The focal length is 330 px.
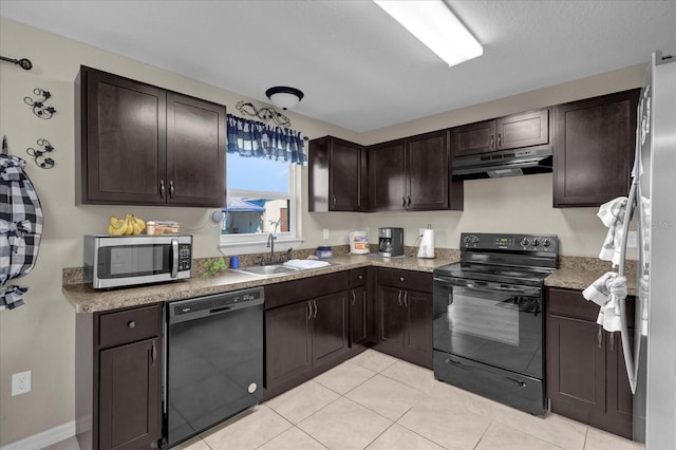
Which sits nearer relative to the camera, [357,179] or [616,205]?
[616,205]

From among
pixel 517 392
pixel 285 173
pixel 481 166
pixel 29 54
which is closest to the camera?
pixel 29 54

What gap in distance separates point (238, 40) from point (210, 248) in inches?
62.2

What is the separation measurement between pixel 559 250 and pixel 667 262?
6.27 feet

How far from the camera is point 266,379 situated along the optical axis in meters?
2.35

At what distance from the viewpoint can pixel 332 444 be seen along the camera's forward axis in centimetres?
196

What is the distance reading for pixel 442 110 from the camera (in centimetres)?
341

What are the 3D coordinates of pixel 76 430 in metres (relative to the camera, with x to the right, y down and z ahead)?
(-1.65, 1.29, 2.05)

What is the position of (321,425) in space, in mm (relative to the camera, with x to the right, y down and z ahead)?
(-107, 1314, 2135)

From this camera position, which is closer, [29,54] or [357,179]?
[29,54]

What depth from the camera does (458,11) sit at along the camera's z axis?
1.81 m

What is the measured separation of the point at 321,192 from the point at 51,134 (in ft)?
7.15

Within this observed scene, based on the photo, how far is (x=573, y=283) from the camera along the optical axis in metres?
2.12

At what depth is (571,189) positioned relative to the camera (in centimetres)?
243

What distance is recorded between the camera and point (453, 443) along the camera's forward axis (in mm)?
1960

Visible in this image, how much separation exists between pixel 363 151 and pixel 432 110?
859 mm

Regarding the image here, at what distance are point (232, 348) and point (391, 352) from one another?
5.31ft

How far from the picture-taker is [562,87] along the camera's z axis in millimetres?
2732

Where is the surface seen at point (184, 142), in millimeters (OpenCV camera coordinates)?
(-1076, -580, 2275)

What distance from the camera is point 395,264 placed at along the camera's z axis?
3.05 metres

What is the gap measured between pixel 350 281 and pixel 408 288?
1.76ft

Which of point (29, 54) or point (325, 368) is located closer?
point (29, 54)

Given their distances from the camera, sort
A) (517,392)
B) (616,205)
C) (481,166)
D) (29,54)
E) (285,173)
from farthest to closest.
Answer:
(285,173) → (481,166) → (517,392) → (29,54) → (616,205)
